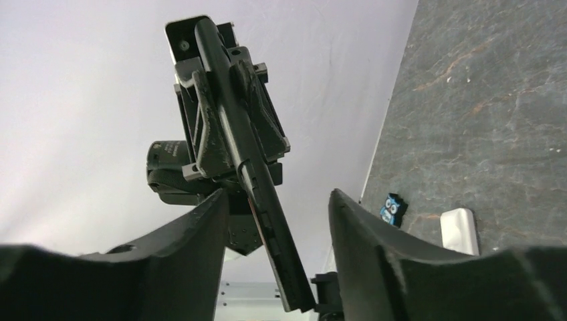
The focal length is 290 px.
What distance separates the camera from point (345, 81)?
740 mm

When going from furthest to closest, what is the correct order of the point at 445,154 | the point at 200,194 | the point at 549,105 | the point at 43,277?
1. the point at 445,154
2. the point at 549,105
3. the point at 200,194
4. the point at 43,277

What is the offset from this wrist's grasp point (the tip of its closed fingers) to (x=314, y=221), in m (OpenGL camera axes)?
(0.093, -0.151, -0.665)

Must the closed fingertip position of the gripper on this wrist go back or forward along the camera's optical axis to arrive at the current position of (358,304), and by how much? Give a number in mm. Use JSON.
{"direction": "back", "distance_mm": 56}

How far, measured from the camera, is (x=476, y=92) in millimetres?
431

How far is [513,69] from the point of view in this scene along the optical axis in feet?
1.239

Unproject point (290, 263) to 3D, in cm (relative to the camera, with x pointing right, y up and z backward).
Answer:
(0.3, -3.7, -10.6)

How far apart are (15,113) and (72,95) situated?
0.128 meters

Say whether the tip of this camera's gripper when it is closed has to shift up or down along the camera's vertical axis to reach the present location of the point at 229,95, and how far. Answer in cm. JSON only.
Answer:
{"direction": "up", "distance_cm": 4.8}

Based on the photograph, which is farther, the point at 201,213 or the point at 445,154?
the point at 445,154

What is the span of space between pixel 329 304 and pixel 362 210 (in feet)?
1.357

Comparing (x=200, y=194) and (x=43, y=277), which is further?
(x=200, y=194)

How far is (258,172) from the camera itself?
4.72 inches

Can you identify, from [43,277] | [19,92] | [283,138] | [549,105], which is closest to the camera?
[43,277]

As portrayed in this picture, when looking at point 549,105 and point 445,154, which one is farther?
point 445,154

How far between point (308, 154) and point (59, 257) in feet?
2.414

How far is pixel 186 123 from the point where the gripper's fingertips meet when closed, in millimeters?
118

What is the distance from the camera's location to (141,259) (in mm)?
60

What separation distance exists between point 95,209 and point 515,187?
84.6cm

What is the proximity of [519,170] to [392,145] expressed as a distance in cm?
29.4

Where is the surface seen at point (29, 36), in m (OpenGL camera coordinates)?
(-0.544, 0.270, -0.619)

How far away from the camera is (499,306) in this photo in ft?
0.125

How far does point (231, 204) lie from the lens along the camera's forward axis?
310 millimetres

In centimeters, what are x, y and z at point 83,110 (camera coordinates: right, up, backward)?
(-46.2, 11.8, -66.8)

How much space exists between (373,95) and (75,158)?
29.85 inches

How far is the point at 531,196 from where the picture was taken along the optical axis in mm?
325

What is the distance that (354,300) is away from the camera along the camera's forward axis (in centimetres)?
9.9
